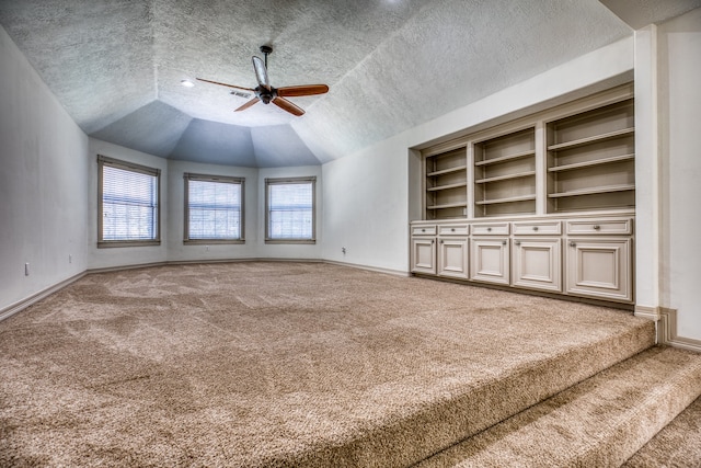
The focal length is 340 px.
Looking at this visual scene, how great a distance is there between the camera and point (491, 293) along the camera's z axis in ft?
12.4

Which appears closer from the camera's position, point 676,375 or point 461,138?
point 676,375

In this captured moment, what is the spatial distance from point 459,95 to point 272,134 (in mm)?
4327

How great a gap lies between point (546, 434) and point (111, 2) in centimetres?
430

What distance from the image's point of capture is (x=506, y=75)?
12.2 feet

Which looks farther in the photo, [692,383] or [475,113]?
[475,113]

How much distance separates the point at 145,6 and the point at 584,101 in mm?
4333

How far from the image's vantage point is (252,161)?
8.12 meters

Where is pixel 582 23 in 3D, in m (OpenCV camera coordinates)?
(2.03, -1.84, 2.95)

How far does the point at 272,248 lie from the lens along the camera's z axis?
832 centimetres

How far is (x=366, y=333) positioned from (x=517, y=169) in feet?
10.7

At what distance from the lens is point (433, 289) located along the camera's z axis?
4.02 metres

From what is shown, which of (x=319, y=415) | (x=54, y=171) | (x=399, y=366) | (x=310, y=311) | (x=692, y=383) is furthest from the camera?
(x=54, y=171)

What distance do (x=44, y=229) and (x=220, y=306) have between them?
242 cm

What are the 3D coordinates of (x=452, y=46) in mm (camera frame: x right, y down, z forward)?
(1120, -2048, 3688)

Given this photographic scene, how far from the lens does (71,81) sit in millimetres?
3889

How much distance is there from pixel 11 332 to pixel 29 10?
249 cm

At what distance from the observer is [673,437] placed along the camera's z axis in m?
1.61

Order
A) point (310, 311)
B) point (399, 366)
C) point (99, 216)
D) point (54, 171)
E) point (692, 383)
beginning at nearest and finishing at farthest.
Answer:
1. point (399, 366)
2. point (692, 383)
3. point (310, 311)
4. point (54, 171)
5. point (99, 216)

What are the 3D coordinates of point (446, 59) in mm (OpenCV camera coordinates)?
(1103, -2005, 3883)

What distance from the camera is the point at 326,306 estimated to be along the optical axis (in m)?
3.04

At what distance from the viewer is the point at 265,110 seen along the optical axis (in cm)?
616

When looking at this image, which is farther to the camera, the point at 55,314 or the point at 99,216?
the point at 99,216
